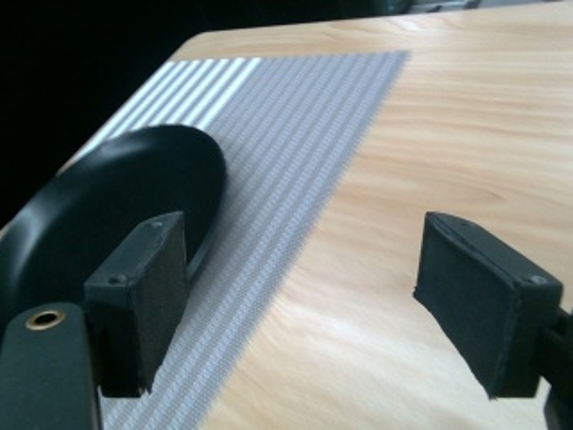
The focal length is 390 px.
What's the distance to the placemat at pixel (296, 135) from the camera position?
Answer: Maybe 29.9 cm.
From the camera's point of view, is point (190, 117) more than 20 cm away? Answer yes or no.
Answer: yes
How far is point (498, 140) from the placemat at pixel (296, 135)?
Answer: Best guess: 13.6 cm.
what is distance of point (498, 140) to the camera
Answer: Somewhere near 23.0 cm.
